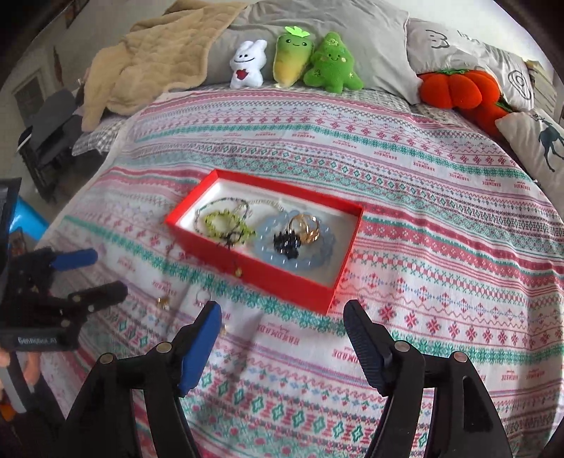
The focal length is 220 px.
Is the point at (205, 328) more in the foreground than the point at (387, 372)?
no
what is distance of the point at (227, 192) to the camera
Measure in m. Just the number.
0.243
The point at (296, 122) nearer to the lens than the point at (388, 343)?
no
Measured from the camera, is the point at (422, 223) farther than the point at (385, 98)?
no
